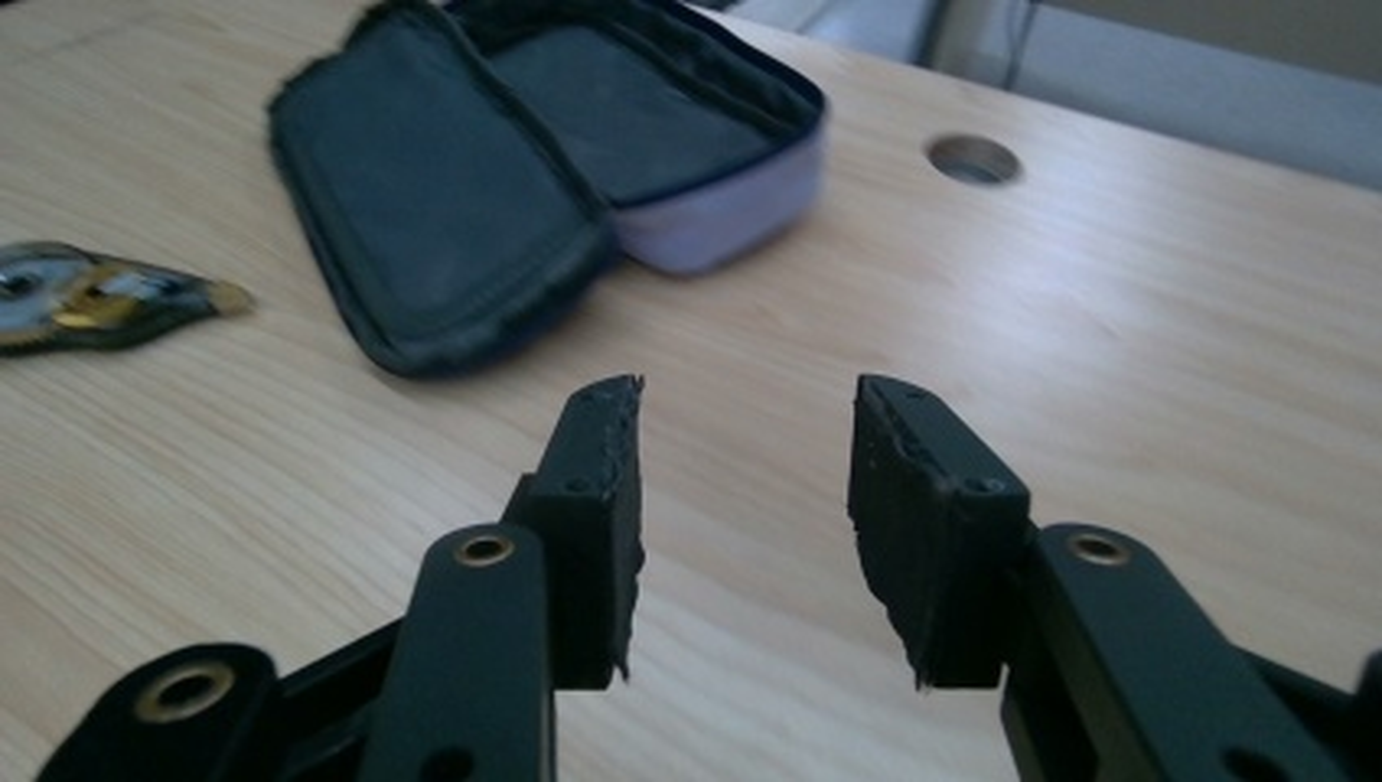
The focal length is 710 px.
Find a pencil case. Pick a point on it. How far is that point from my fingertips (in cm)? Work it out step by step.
Where the fingertips would meet: pixel (745, 431), depth ≈ 11.2 cm
Pencil case: pixel (519, 138), depth ≈ 29.7 cm
Ahead = object depth - fingertip depth = 29.7 - 11.2 = 18.5 cm
Right of the fingertips ≈ -8.0 cm
Down from the fingertips ≈ -11.2 cm
Distance = √(ahead² + right² + down²) = √(18.5² + (-8.0)² + (-11.2)²) = 23.1 cm
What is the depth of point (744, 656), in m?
0.198
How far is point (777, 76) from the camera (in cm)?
33.6
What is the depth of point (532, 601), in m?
0.061
